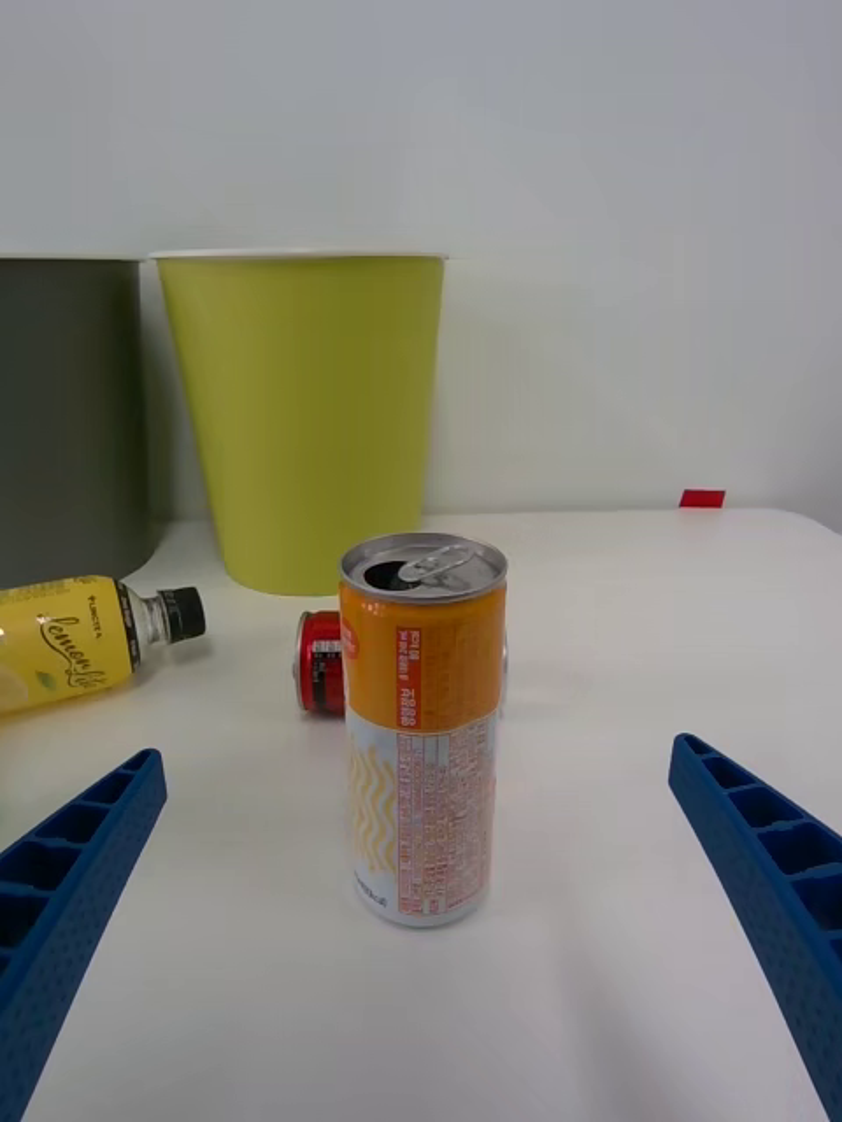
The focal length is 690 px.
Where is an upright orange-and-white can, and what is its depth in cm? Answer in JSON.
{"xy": [425, 728], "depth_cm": 20.7}
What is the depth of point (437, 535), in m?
0.237
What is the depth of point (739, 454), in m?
0.672
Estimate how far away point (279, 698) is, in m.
0.379
